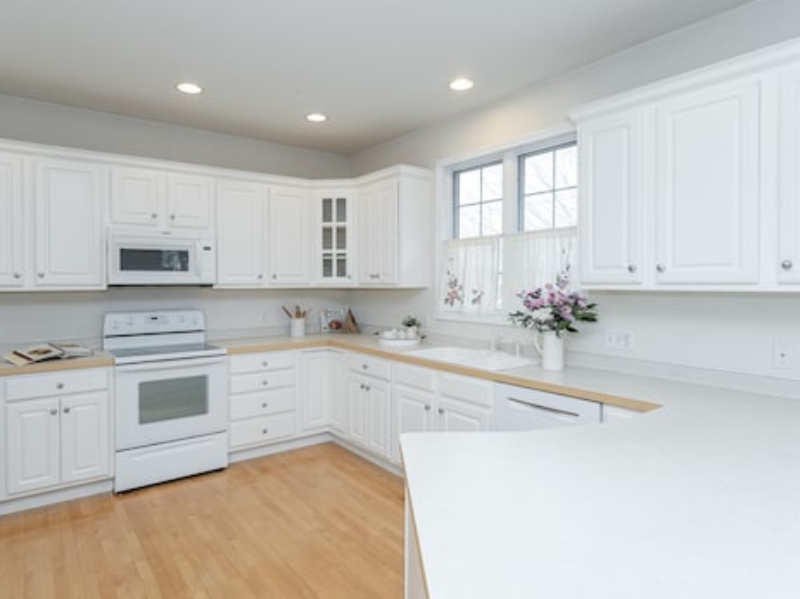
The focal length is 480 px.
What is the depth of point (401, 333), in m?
3.93
